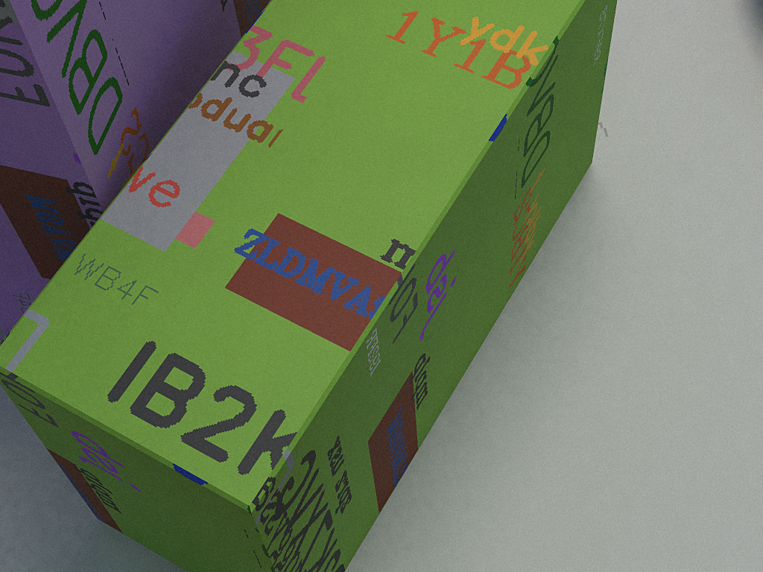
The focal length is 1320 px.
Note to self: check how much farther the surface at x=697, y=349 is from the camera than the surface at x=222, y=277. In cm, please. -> 8.9cm.
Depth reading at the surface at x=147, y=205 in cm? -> Roughly 26.9cm from the viewpoint.
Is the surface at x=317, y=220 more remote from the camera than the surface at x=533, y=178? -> no
